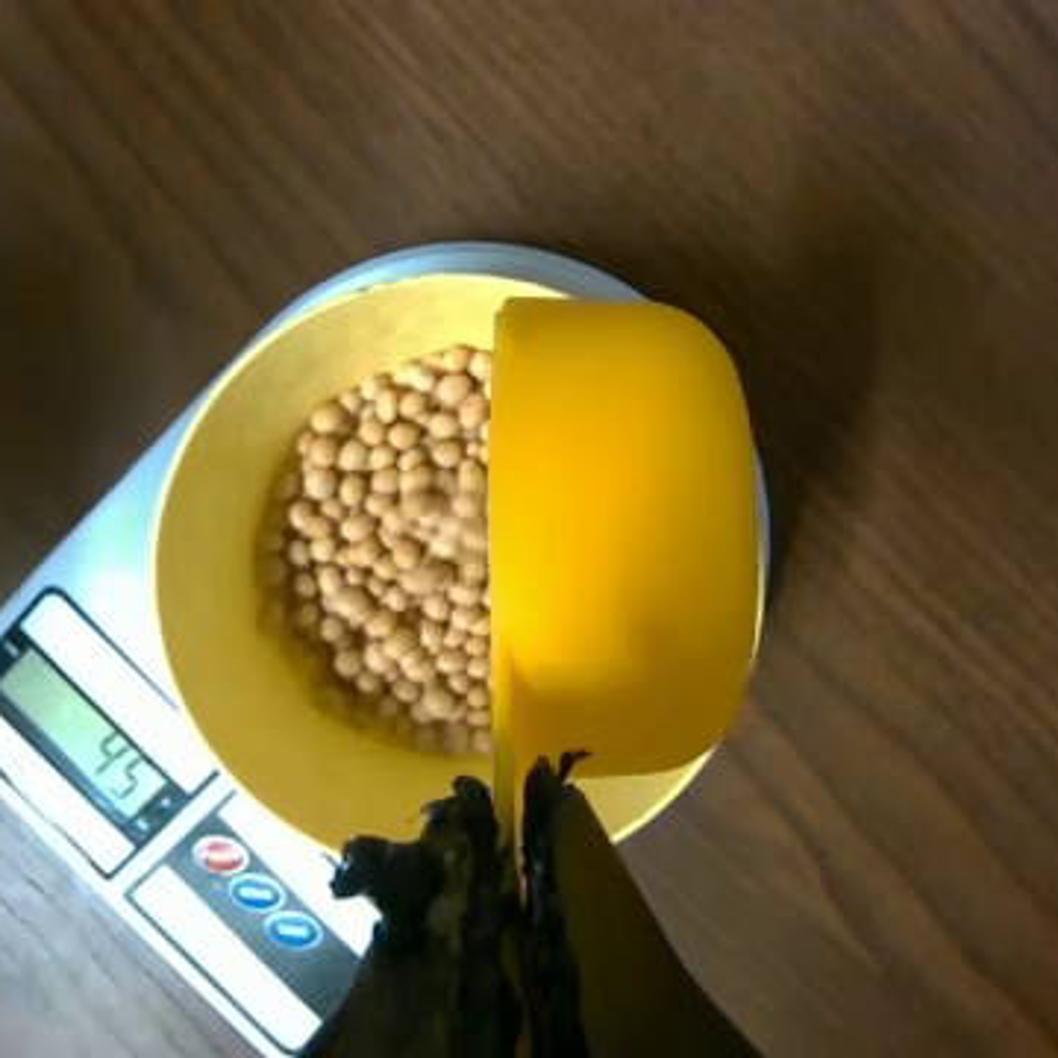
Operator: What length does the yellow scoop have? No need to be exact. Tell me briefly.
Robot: Around 0.06 m long.
